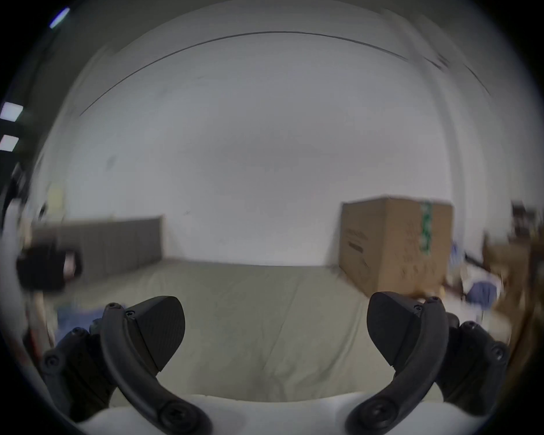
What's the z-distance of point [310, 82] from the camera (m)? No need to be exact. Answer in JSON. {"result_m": 1.17}
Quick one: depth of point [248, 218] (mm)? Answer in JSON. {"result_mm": 1253}
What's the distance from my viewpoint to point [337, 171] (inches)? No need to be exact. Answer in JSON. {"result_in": 47}
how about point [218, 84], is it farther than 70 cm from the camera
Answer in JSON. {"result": true}
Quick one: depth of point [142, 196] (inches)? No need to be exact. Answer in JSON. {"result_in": 52}
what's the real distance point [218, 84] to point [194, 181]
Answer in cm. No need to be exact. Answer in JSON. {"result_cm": 104}
